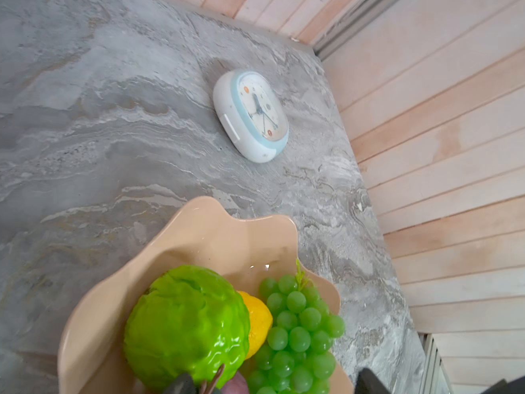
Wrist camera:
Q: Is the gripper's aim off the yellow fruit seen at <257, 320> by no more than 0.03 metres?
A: No.
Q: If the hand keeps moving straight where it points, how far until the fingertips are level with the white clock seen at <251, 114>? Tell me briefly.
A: 0.265 metres.
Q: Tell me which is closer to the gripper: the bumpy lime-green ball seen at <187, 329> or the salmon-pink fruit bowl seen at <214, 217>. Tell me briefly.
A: That's the bumpy lime-green ball.
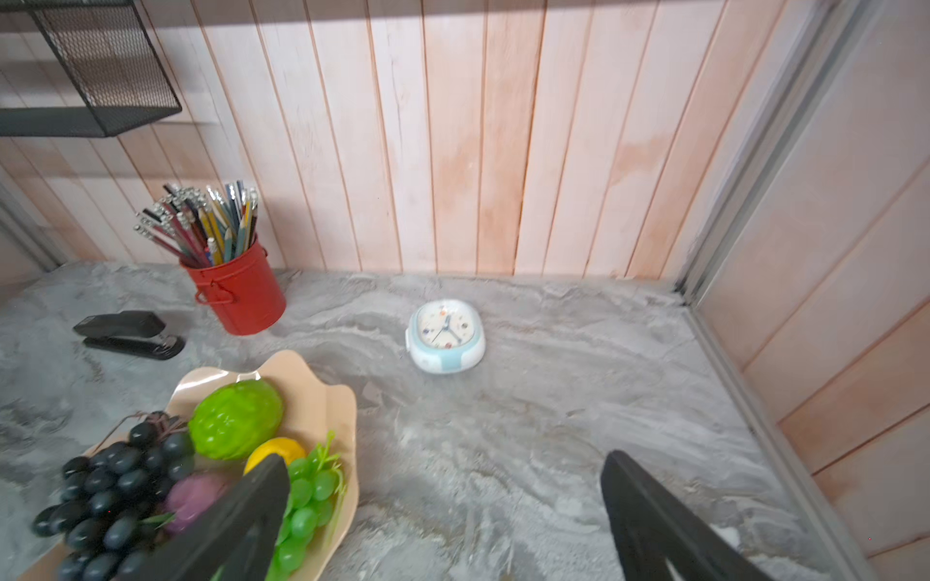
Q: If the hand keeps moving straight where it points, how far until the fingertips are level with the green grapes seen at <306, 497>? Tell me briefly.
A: 0.094 metres.
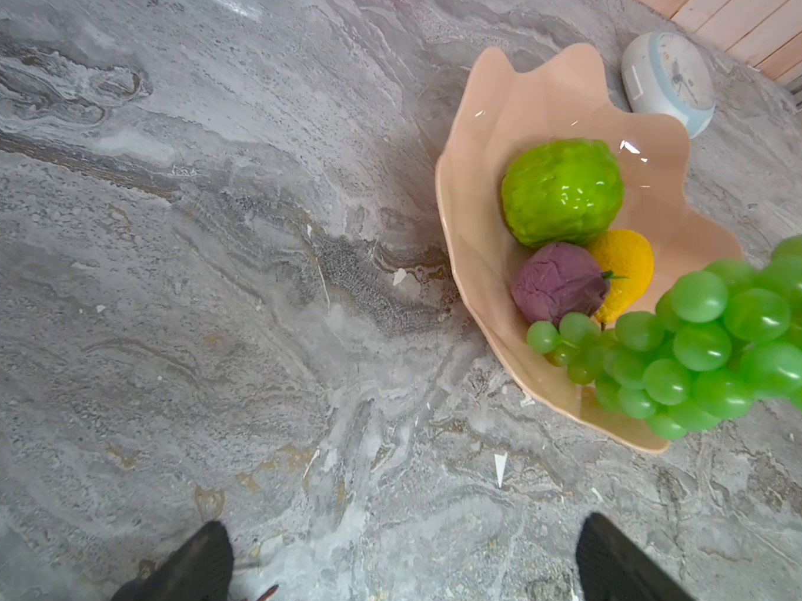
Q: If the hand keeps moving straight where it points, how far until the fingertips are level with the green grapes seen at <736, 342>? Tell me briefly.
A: 0.077 metres.
